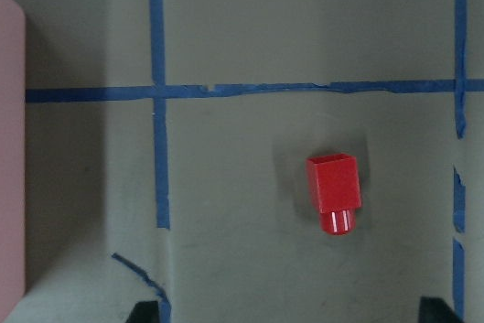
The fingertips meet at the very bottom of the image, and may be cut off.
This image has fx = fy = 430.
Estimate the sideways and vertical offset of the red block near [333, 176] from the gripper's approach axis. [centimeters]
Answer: right: 4.3; up: 2.7
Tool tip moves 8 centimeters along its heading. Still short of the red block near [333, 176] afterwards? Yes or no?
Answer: Yes
